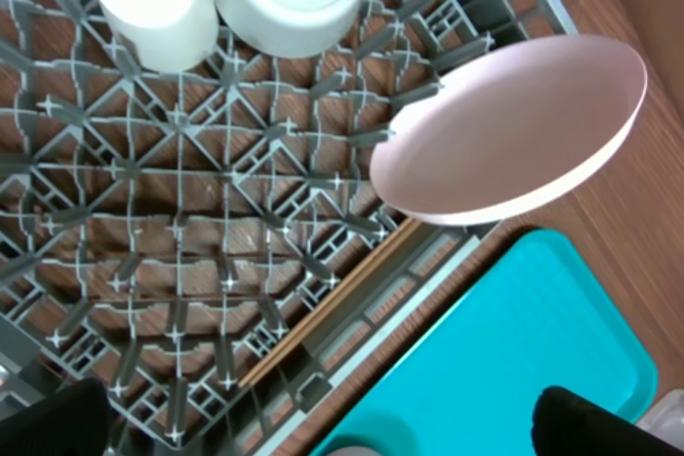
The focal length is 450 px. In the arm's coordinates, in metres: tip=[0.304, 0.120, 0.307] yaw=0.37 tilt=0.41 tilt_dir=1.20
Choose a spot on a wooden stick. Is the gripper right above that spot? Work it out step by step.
Wooden stick: pixel (254, 380)
Spot straight below the gripper: (223, 234)
Gap right in the picture ≈ 0.023 m
Gap up in the picture ≈ -0.130 m
Picture right, in the arm's axes = (cos(yaw), sin(yaw)) = (cos(0.37), sin(0.37)) = (0.932, 0.362)
Picture up, in the arm's axes = (-sin(yaw), cos(yaw)) = (-0.362, 0.932)
Move = gap right × picture right + gap up × picture up = 0.023 × (0.932, 0.362) + (-0.130) × (-0.362, 0.932) = (0.068, -0.113) m
Goal = tip + move = (0.304, 0.120) + (0.068, -0.113) = (0.372, 0.007) m
Length of the move = √(0.068² + (-0.113)²) = 0.132 m
Lined up (within 0.02 m)? 0.132 ≥ 0.02, so no
